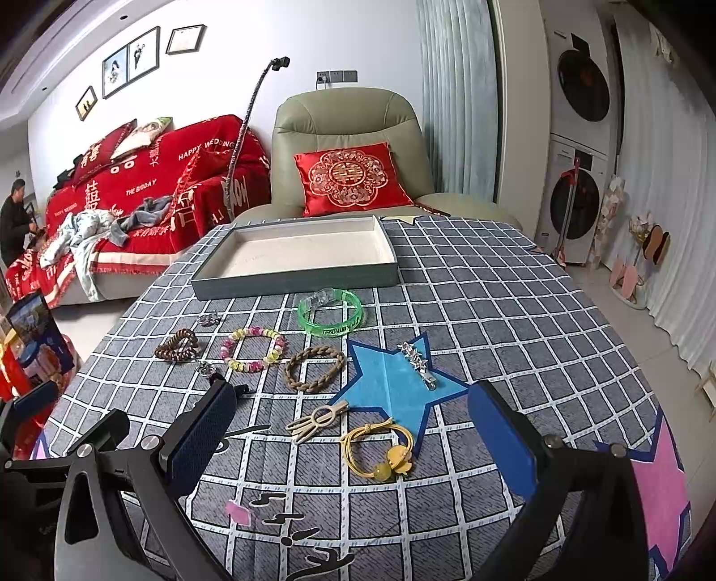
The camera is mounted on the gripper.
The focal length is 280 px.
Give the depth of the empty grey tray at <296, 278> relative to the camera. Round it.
0.35 m.
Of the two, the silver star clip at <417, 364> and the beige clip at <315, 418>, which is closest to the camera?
The beige clip.
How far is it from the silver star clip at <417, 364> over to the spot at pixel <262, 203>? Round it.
1.45 m.
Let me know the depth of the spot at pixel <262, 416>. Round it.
0.21 m.
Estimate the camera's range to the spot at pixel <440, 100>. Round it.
1.09 m.
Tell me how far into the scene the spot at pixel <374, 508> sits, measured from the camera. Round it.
0.15 m.
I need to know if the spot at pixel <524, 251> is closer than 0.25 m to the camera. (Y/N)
N.
